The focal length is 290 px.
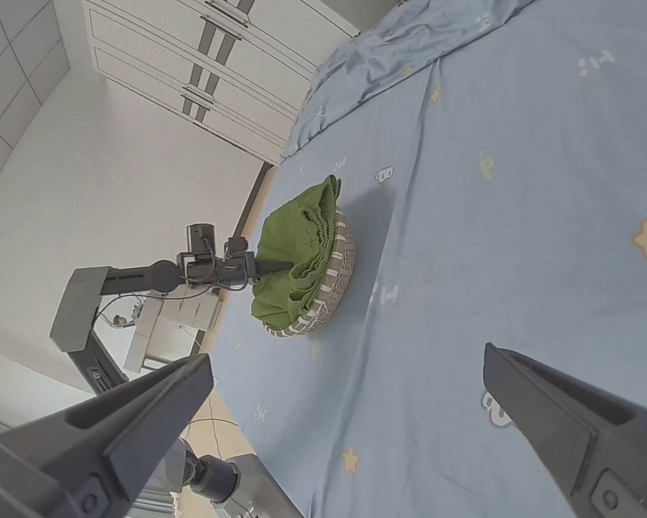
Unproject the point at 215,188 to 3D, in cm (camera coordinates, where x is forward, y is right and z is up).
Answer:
(333.8, -129.4, 81.5)

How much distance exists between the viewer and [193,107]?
1.97 meters

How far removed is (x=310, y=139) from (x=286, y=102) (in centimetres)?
79.6

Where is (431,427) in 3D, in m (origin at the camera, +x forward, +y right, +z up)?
(0.298, 0.116, -0.191)

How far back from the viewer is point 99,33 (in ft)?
4.27

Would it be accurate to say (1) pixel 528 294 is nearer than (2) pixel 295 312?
Yes

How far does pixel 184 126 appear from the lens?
3.10m

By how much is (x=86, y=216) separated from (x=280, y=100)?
103.98 inches

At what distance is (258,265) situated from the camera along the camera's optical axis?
0.58 metres

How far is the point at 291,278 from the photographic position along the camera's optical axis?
482 millimetres

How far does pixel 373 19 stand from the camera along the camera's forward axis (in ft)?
3.51

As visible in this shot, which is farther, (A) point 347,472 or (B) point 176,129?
(B) point 176,129

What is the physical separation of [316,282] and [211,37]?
1.56 metres

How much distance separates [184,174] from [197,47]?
2046 millimetres

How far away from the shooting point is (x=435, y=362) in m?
0.33

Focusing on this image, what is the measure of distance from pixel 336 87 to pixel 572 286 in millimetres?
866

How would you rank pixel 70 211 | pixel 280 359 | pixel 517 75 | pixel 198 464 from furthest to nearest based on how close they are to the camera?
pixel 70 211
pixel 280 359
pixel 198 464
pixel 517 75

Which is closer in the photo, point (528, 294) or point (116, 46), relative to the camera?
point (528, 294)

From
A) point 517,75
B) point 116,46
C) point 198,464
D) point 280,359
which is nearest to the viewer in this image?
point 517,75

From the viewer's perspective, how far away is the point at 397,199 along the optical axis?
48.6cm

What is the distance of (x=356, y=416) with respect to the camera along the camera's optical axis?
395mm

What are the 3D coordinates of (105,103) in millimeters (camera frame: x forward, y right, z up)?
(2686, -2602, 1709)

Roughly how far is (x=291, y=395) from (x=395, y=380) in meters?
0.26
